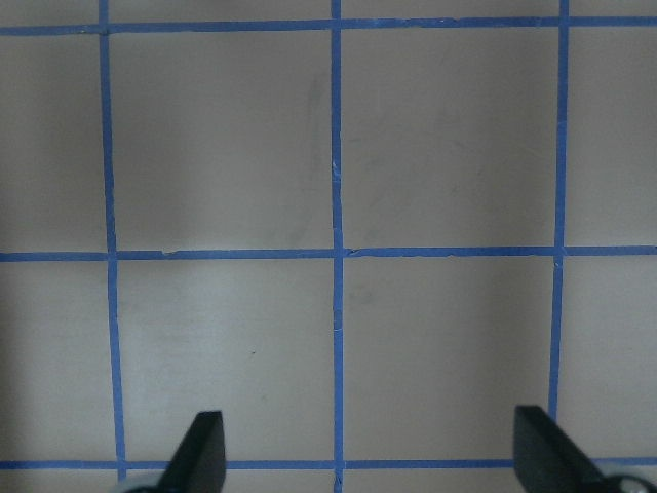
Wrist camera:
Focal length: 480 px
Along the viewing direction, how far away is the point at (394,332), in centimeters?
53 centimeters
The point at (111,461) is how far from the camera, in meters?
0.54 meters
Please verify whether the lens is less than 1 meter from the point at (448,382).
Yes
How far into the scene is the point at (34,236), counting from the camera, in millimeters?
520 millimeters
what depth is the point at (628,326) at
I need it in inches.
21 inches
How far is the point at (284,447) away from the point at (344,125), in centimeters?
36 centimeters
